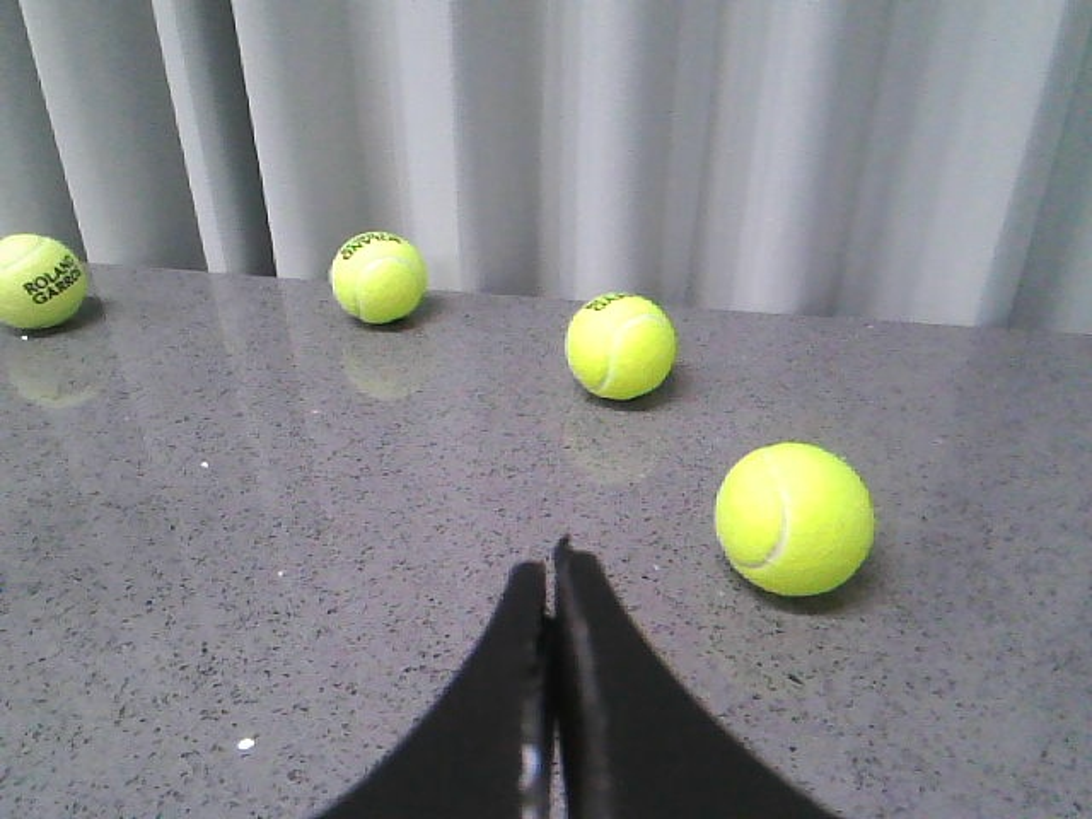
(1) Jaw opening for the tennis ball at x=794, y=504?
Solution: About 65 millimeters
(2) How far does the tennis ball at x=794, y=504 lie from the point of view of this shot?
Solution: About 345 millimeters
